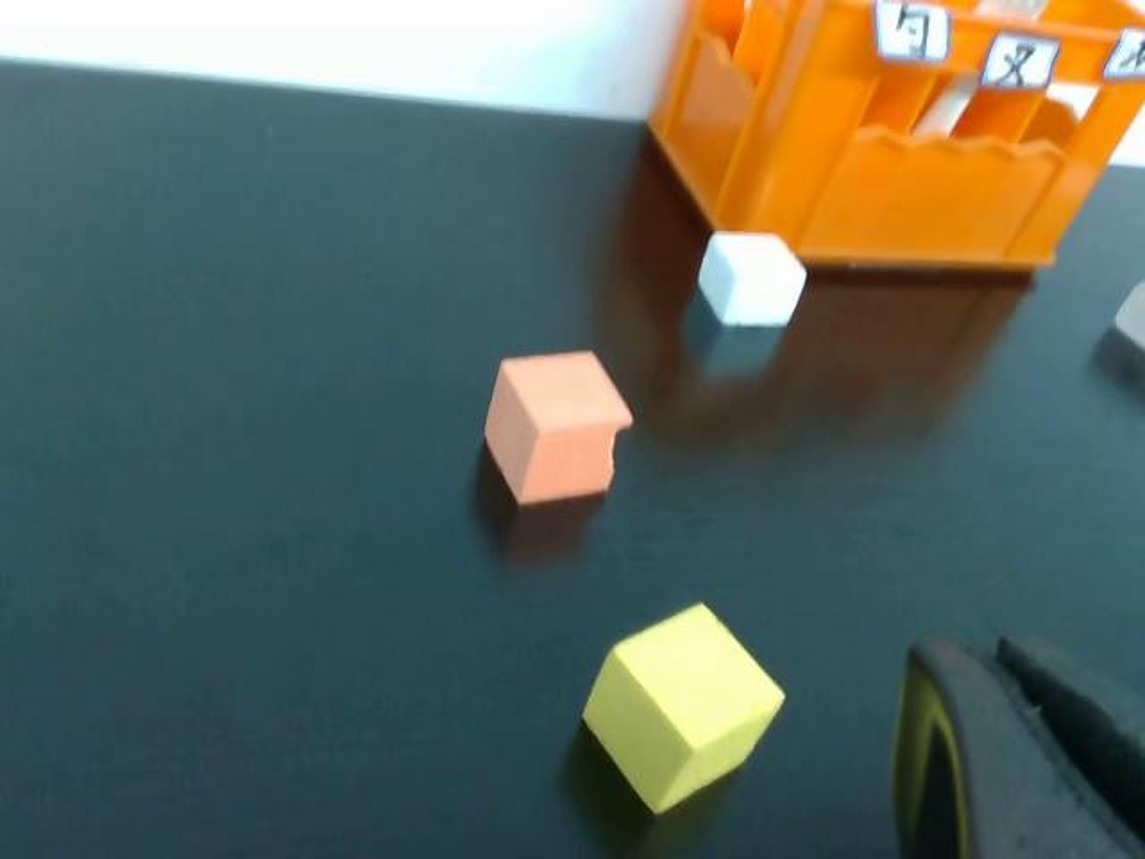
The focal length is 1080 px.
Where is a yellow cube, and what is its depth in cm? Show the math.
Pixel: (684, 702)
Edges: (611, 758), (745, 650)
Apparent span = √((745 − 611)² + (758 − 650)²) = 172 px
Actual span ≈ 5.0 cm
Depth = focal length × actual span ÷ apparent span = 1080 × 5.0 ÷ 172 = 31.4 cm
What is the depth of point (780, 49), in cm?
49.8
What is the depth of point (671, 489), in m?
0.41
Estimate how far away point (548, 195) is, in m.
0.55
